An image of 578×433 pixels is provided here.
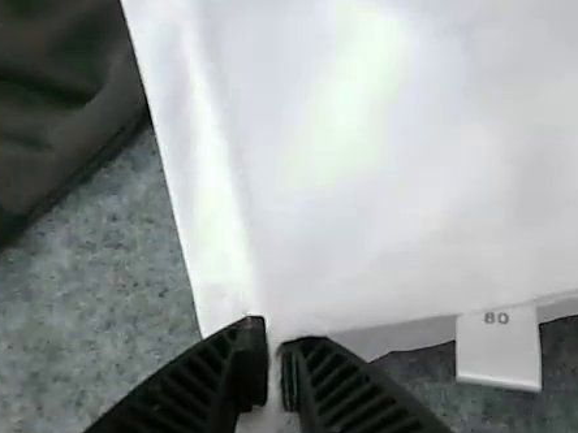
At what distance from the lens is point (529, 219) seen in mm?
144

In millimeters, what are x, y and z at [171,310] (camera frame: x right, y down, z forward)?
(-31, 24, 155)

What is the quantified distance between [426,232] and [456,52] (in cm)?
4.5

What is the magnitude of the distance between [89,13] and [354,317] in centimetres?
10.2

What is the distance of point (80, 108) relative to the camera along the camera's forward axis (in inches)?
6.03

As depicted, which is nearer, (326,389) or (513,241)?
(326,389)

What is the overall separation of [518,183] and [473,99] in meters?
0.024

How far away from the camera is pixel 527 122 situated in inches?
5.73

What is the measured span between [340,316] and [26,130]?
9.3 centimetres

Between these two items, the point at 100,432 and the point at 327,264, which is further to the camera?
the point at 327,264

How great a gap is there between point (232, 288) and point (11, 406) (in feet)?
0.217

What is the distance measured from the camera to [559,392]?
6.17 inches

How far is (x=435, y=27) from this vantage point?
0.147 metres

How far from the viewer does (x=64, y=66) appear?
152mm

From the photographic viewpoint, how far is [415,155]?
5.72 inches

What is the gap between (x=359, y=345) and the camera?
144 millimetres

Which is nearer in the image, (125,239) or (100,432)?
(100,432)

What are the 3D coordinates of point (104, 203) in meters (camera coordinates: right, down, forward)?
(-0.048, -0.003, 0.156)

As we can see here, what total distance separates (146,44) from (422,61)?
68mm

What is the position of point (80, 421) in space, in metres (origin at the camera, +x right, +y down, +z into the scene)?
(-0.054, 0.053, 0.153)

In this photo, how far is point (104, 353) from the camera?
15.4 cm
